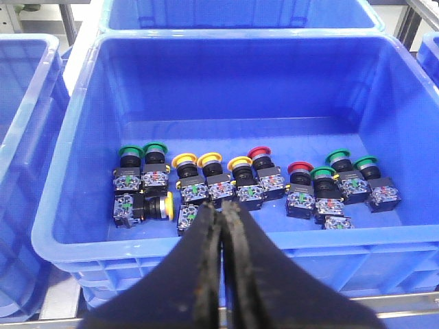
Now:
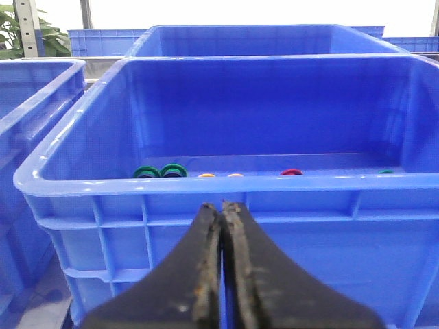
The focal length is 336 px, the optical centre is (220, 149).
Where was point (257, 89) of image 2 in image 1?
[234, 65]
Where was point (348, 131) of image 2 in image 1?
[316, 100]
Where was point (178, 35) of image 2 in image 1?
out of view
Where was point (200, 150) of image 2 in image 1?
[179, 115]
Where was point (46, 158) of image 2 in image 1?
[53, 212]
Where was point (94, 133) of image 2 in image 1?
[83, 150]
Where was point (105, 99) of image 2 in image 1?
[87, 106]
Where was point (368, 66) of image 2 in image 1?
[342, 45]
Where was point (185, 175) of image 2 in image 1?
[166, 150]
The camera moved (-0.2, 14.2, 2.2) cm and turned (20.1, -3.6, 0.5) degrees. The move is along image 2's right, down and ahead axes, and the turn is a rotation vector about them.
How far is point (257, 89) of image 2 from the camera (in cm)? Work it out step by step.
Match in image 1: (234, 65)
Lens distortion: small
Without the rotation = (234, 65) rotated by (-20.1, 3.6, -0.5) degrees = (255, 184)
Shift in y = 184 - 89 = 95 px
Pixels from centre = 184 - 149 = 35 px
Depth = (focal length × move down - pixels from centre × move ahead) / shift = (336 × 14.2 - 35 × 2.2) / 95 = (4771.2 - 77) / 95 = 4694.2 / 95 = 49.4 cm
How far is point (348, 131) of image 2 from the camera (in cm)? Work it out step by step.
Match in image 1: (316, 100)
Lens distortion: small
Without the rotation = (316, 100) rotated by (-20.1, 3.6, -0.5) degrees = (341, 218)
Shift in y = 218 - 131 = 87 px
Pixels from centre = 218 - 149 = 69 px
Depth = (focal length × move down - pixels from centre × move ahead) / shift = (336 × 14.2 - 69 × 2.2) / 87 = (4771.2 - 151.8) / 87 = 4619.4 / 87 = 53.1 cm
